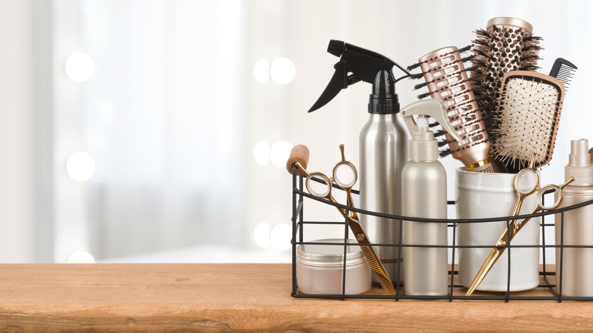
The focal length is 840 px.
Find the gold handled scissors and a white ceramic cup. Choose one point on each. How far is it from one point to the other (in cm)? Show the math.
Gold handled scissors: pixel (352, 214), depth ≈ 89.8 cm
White ceramic cup: pixel (487, 234), depth ≈ 89.4 cm
Offset across the image ≈ 14.5 cm
Depth offset = 89.8 - 89.4 = 0.4 cm
Straight-line distance = √(offset across the image² + depth offset²) = √(14.5² + 0.4²) = 14.5 cm
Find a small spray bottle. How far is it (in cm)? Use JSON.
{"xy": [425, 202], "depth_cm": 86.7}
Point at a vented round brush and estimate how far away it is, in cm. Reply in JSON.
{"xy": [459, 103], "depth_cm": 88.3}
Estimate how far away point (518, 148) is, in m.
0.875
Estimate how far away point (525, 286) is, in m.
0.896
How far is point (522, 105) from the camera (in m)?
0.860
